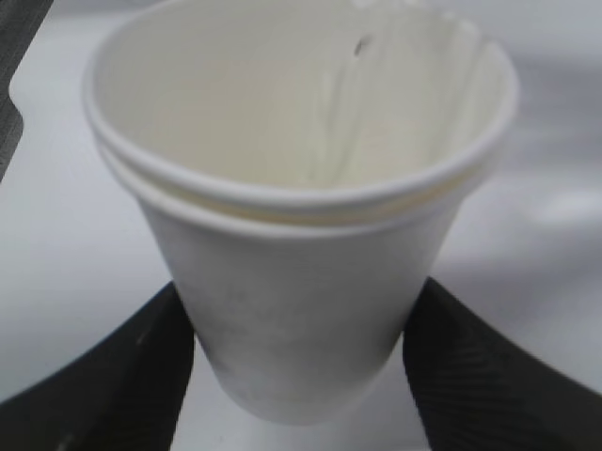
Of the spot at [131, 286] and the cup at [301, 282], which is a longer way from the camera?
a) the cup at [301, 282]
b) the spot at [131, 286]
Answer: b
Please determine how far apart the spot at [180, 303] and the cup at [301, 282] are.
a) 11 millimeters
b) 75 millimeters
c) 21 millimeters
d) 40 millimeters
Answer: d
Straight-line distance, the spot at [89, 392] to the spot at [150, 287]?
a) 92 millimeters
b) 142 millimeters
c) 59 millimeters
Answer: b
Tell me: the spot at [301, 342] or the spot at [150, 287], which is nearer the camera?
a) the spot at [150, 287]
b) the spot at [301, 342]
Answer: b
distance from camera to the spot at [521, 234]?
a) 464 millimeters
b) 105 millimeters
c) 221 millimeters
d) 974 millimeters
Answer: c
